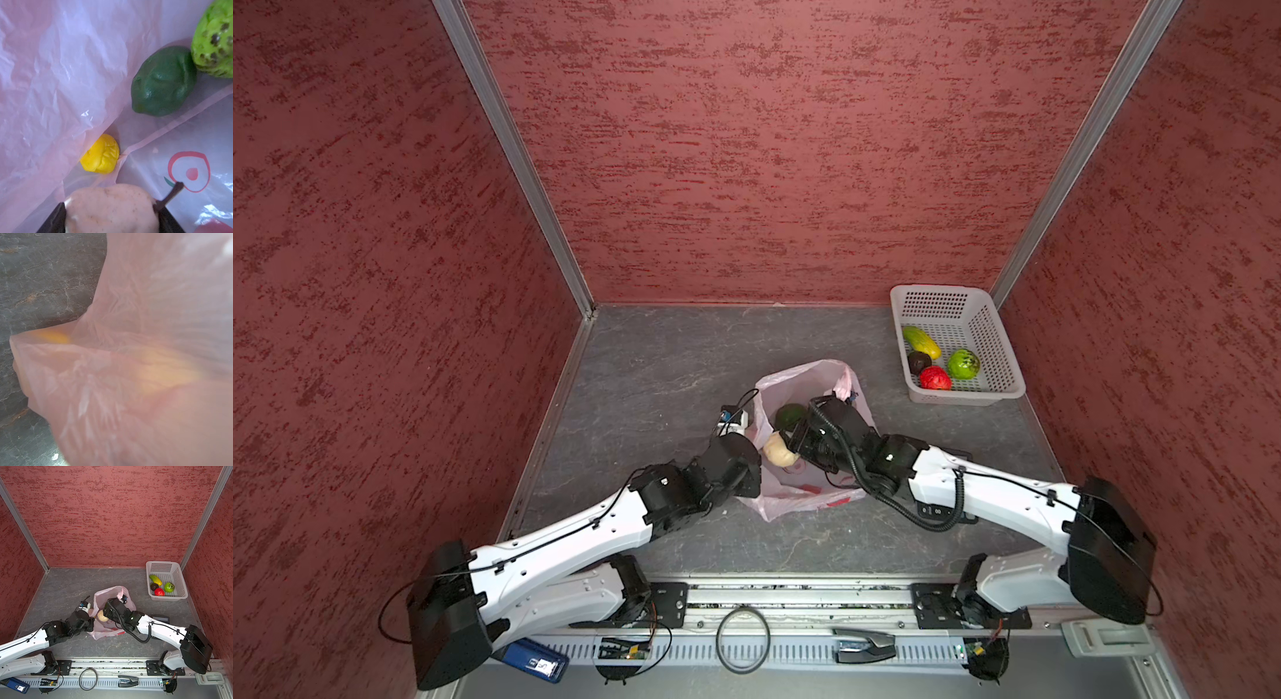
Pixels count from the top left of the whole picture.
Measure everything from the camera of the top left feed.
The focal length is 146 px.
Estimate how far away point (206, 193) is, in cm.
17.4
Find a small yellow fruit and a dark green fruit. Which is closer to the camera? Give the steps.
Small yellow fruit: pixel (99, 154), depth ≈ 22.1 cm
Dark green fruit: pixel (164, 81), depth ≈ 15.2 cm
Comparison: 15.2 < 22.1
Closer to the camera: dark green fruit
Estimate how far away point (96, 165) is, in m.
0.223
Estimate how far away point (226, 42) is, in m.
0.107
